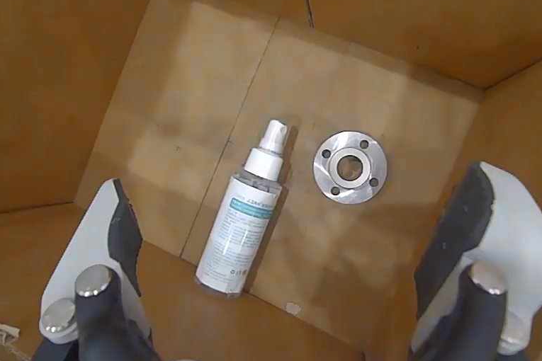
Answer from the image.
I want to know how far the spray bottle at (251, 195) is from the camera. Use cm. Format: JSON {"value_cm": 24}
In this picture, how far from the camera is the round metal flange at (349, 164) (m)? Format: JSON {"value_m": 0.26}
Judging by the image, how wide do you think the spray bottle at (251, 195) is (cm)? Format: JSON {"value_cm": 4}
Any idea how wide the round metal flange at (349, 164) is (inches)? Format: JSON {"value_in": 2}
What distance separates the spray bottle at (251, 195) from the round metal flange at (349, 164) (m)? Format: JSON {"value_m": 0.08}
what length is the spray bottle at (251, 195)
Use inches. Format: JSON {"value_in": 5}
